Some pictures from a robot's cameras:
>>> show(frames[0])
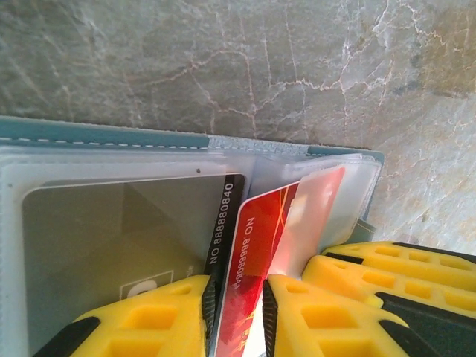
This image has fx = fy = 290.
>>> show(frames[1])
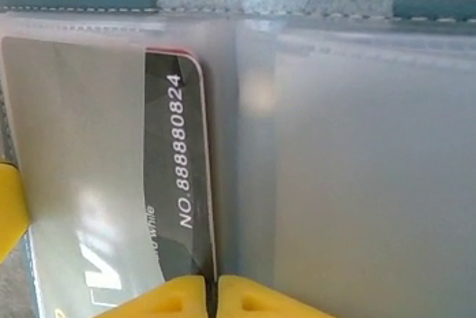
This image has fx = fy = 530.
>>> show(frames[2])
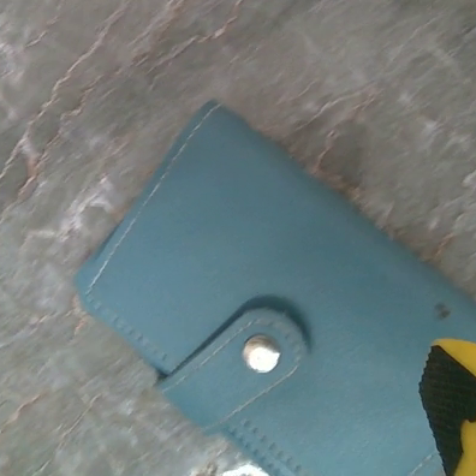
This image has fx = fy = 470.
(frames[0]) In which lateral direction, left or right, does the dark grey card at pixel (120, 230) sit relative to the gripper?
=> left
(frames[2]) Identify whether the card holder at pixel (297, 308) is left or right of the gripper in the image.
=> right
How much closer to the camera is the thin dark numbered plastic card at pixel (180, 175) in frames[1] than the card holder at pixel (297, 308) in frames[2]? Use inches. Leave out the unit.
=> 1.5
